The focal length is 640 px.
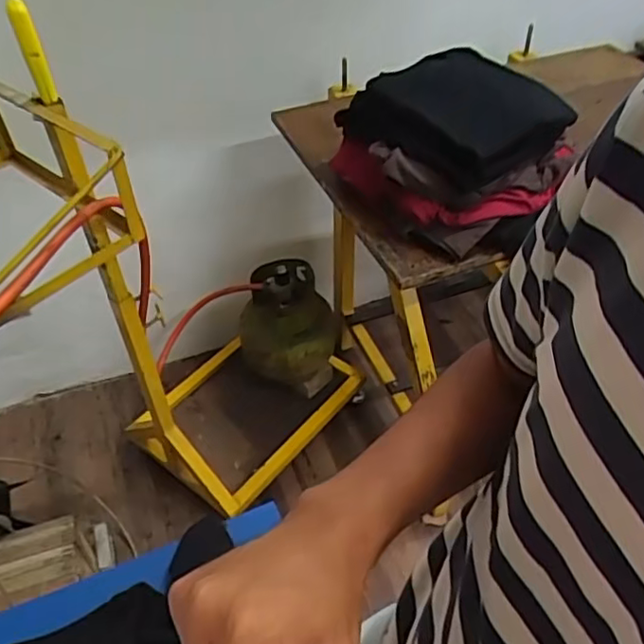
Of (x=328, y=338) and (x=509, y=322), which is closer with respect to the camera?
(x=509, y=322)

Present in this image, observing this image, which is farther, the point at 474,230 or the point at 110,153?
the point at 474,230

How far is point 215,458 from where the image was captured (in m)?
1.71

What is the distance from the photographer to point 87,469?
67.83 inches

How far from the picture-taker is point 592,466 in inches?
10.62

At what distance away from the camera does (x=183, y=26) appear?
504 mm

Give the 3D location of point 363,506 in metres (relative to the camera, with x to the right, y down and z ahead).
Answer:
(0.022, 0.097, 0.335)

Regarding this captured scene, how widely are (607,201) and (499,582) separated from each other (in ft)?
0.65

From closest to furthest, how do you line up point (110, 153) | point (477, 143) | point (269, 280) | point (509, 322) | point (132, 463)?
point (509, 322)
point (110, 153)
point (477, 143)
point (269, 280)
point (132, 463)

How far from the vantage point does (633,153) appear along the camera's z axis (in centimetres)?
27.0

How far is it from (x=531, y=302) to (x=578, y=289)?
7.5 cm

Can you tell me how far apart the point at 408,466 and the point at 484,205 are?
0.73 meters

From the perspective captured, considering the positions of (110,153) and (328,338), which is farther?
(328,338)

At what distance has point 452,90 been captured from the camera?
3.486 ft

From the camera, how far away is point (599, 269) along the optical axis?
288 millimetres

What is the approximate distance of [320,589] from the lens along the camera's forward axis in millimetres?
270

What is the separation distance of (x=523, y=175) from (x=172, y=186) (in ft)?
2.88

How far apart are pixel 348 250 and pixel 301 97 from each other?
56.3 centimetres

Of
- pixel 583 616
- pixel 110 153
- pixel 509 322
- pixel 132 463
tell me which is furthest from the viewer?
pixel 132 463

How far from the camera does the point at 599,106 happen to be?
4.746ft

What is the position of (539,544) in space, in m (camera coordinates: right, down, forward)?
(0.103, 0.106, 0.303)

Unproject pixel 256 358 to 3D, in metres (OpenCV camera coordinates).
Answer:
(-0.166, 0.092, 1.610)

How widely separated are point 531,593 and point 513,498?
0.05m
